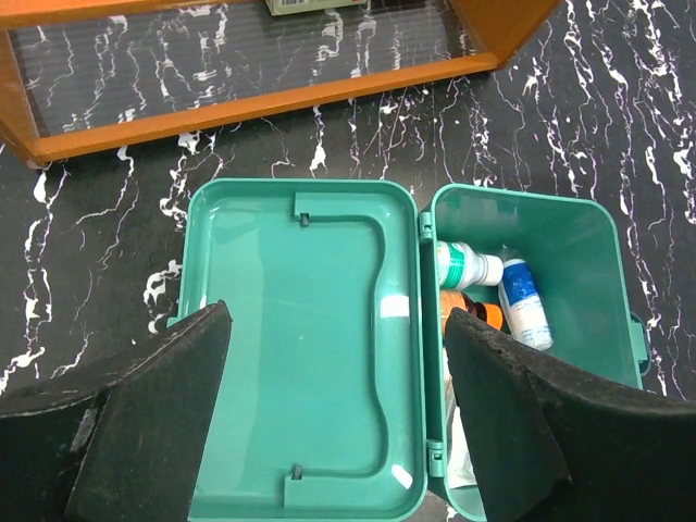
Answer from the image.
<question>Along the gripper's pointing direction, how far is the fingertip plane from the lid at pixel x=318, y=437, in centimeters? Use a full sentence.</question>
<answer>The forward distance from the fingertips along the approach axis to the lid at pixel x=318, y=437 is 0.8 cm.</answer>
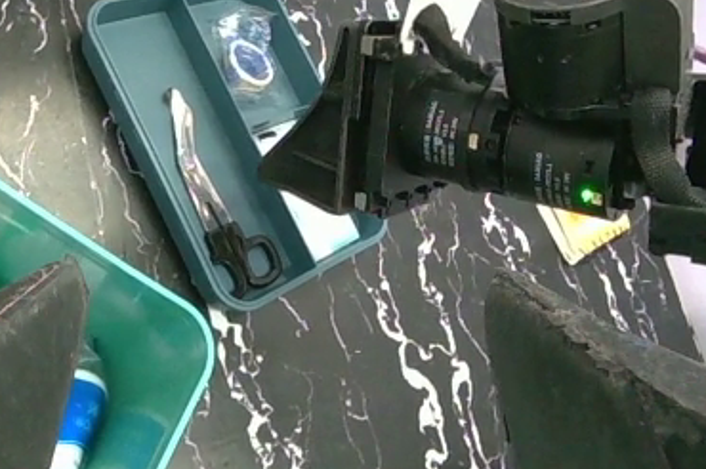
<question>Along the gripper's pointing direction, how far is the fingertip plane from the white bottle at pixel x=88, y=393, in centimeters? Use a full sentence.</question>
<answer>The forward distance from the fingertips along the approach axis to the white bottle at pixel x=88, y=393 is 7.7 cm.</answer>
